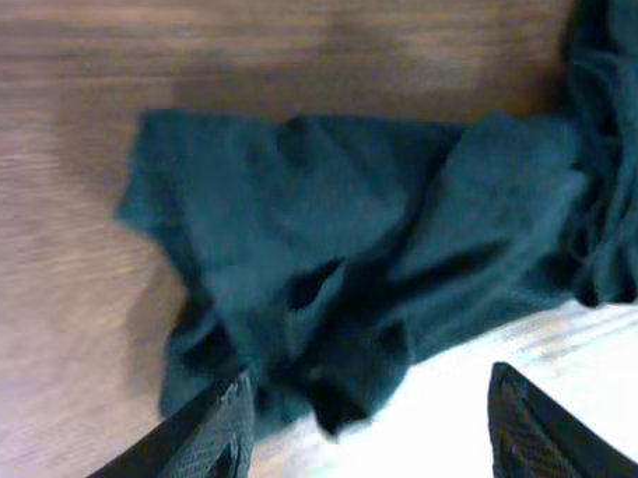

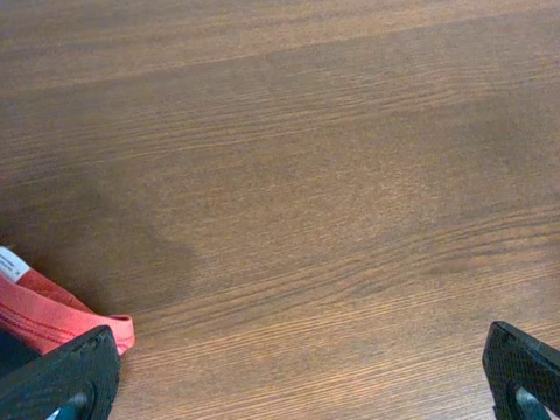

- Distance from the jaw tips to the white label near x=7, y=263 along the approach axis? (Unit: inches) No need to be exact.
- 6 in
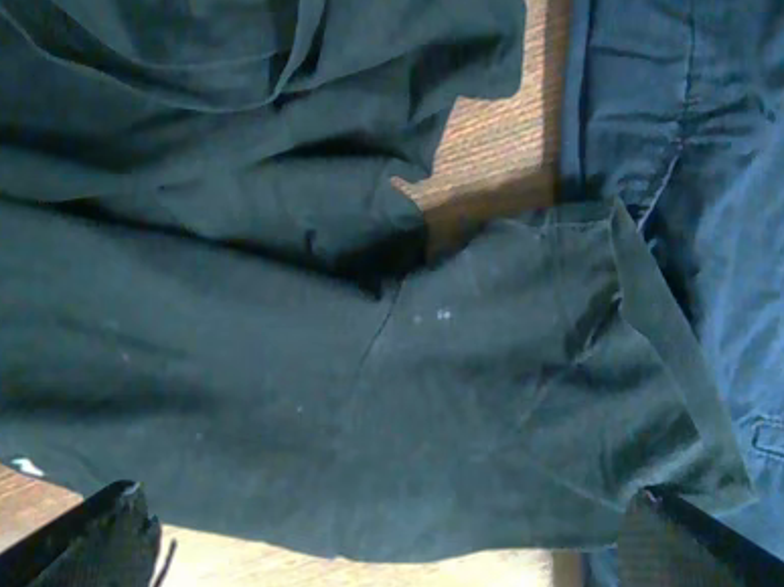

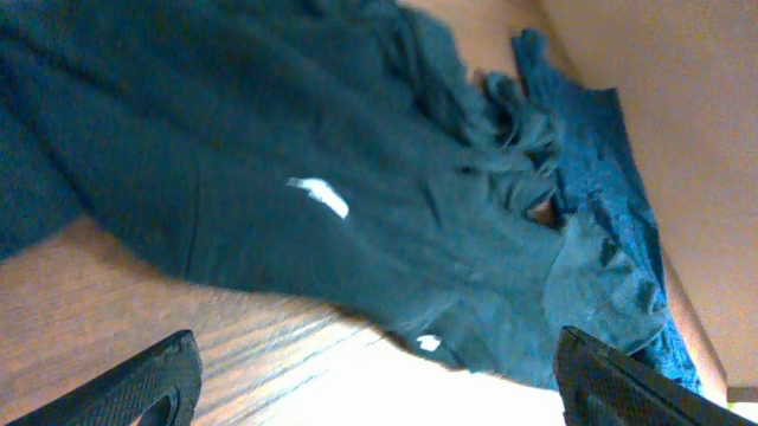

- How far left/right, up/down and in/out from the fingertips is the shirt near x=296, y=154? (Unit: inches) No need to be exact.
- Left 2 in; up 0 in; forward 5 in
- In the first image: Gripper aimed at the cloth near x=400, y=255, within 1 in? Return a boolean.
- True
